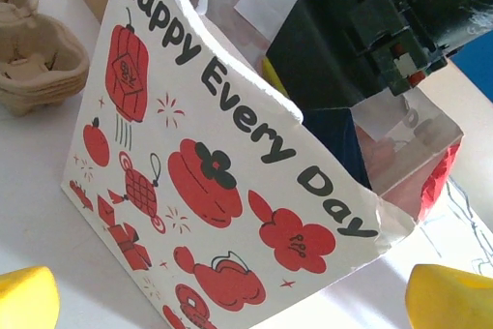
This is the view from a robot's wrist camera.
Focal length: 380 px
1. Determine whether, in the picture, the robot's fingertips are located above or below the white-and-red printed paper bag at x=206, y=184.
below
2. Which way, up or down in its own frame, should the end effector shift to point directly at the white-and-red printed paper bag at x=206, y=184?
down
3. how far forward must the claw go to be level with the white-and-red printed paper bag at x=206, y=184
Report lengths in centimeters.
11.9cm
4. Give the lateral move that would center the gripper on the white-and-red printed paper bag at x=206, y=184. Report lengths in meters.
0.013m to the left
